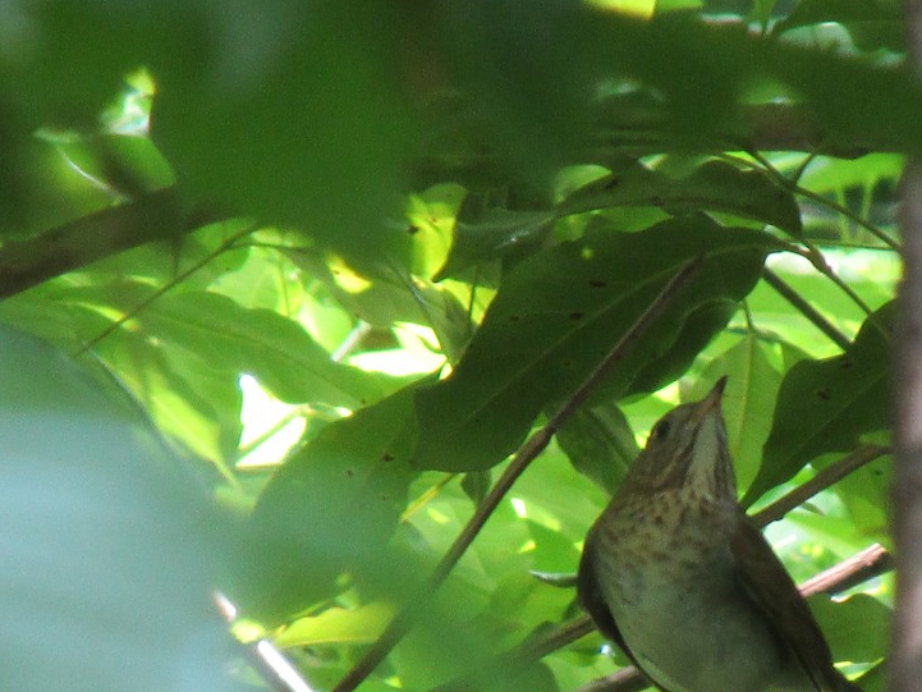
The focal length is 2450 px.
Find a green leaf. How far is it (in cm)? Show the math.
Pixel: (583, 331)
Opposite edges: (421, 430), (752, 230)
Apparent size = sqrt((752 - 421)^2 + (430 - 230)^2) = 387 px
True size: about 10.9 cm
Distance = focal length * true size / apparent size = 2450 * 10.9 / 387 = 69.0 cm
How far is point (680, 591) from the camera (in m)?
0.98
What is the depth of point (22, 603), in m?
0.36
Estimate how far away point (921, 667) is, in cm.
39.5
